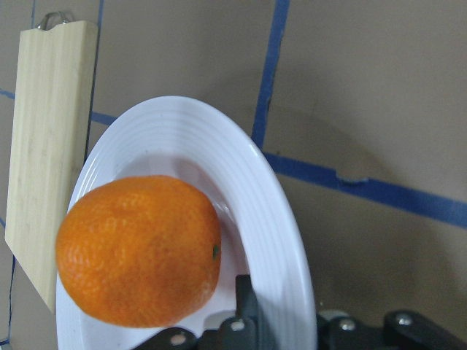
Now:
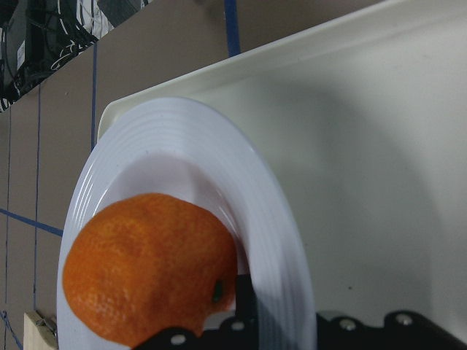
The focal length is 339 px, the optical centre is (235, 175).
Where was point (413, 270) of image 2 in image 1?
out of view
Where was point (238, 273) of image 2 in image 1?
moved
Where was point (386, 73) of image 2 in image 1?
out of view
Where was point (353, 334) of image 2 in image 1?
on the gripper
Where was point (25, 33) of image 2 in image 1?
out of view
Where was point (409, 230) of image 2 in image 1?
out of view
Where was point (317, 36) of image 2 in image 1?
out of view
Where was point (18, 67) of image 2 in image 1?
out of view
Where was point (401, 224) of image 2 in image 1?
out of view
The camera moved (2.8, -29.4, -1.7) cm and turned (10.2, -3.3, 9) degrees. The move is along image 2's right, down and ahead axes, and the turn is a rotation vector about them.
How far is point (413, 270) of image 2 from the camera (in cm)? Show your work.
In image 1: out of view, so can't triangulate
Estimated depth ≈ 14.2 cm
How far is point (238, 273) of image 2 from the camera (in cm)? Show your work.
In image 1: it moved, so can't triangulate
Estimated depth ≈ 15.5 cm
